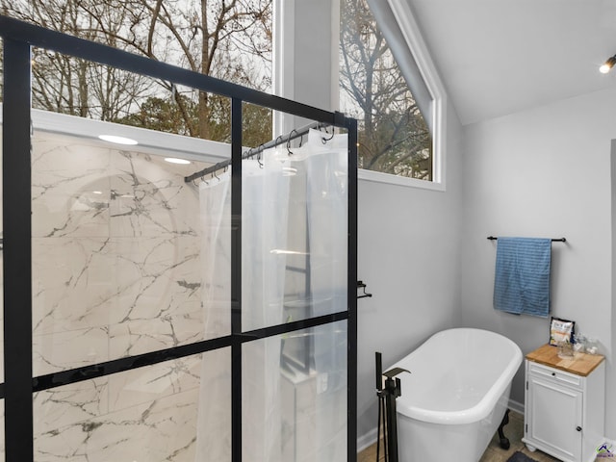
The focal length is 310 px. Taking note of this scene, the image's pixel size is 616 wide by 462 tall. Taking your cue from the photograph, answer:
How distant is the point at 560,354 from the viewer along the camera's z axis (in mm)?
2146

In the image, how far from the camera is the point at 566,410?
1.95 meters

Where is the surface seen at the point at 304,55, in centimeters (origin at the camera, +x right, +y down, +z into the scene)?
(-2, -106, 188)

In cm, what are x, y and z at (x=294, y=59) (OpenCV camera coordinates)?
(-8, -101, 183)

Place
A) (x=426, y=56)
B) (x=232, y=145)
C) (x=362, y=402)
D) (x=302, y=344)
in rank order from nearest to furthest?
(x=232, y=145)
(x=302, y=344)
(x=362, y=402)
(x=426, y=56)

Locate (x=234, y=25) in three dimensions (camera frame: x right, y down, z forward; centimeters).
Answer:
(-41, -114, 172)

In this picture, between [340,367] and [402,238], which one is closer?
[340,367]

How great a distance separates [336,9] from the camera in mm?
2021

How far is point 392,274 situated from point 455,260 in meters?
0.97

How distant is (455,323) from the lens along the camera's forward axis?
9.86ft

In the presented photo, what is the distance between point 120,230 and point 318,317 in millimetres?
728

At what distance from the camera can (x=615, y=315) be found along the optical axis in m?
2.18

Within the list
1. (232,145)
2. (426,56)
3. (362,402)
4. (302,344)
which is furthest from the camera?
(426,56)

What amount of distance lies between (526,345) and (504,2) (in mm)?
2601

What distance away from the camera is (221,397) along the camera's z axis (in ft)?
3.35

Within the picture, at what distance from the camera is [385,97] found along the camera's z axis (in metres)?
2.51

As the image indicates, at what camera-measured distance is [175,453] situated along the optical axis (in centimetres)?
103

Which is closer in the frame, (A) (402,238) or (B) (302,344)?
(B) (302,344)

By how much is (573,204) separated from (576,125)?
595 mm

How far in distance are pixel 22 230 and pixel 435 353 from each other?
265 centimetres

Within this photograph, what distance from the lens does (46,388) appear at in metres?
0.72

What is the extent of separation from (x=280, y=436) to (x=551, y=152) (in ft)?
9.18

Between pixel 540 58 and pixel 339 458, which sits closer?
pixel 339 458
